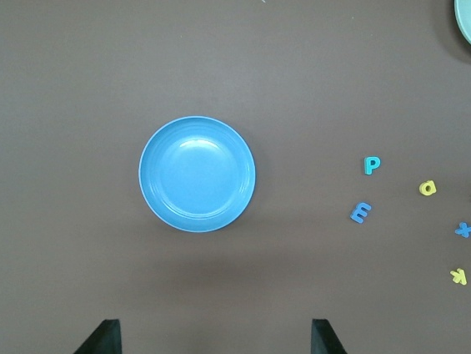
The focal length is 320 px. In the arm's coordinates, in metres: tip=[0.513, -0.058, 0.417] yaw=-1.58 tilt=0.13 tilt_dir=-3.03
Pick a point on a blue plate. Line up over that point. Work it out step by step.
Blue plate: pixel (197, 167)
Going straight down, the gripper lands at: (228, 189)
Gap right in the picture ~ -0.054 m
Gap up in the picture ~ 0.039 m
Picture right, in the arm's axes = (cos(yaw), sin(yaw)) = (cos(-1.58), sin(-1.58)) = (-0.009, -1.000)
Picture up, in the arm's axes = (-sin(yaw), cos(yaw)) = (1.000, -0.009)
Move = gap right * picture right + gap up * picture up = -0.054 * (-0.009, -1.000) + 0.039 * (1.000, -0.009) = (0.039, 0.054) m
Target = tip + move = (0.513, -0.058) + (0.039, 0.054) = (0.552, -0.004) m
Distance to move = sqrt(0.039**2 + 0.054**2) = 0.067 m
Lined up already (within 0.02 m)? 0.067 >= 0.02, so no
